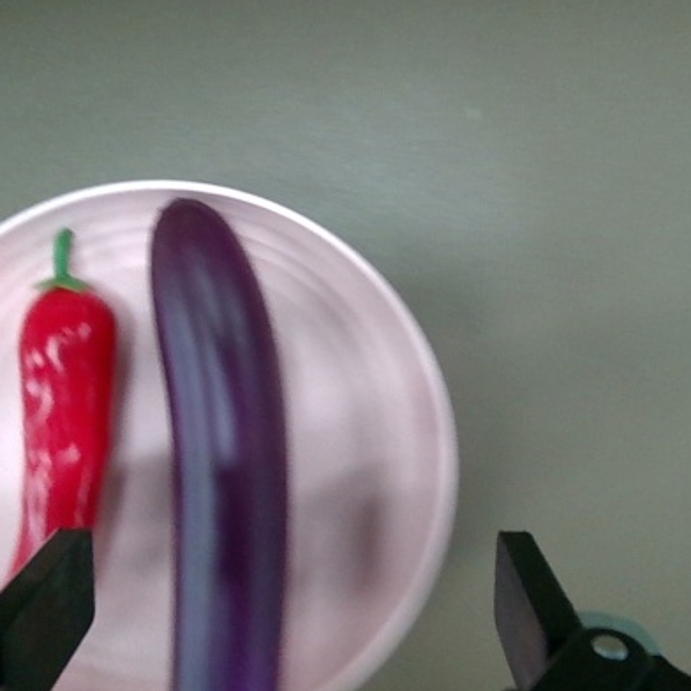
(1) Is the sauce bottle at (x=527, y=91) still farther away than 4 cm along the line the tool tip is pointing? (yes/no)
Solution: I can't tell, because I don't see any sauce bottle.
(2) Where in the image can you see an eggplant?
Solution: (x=226, y=436)
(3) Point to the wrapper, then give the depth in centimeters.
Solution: I don't see the wrapper anywhere in the frame.
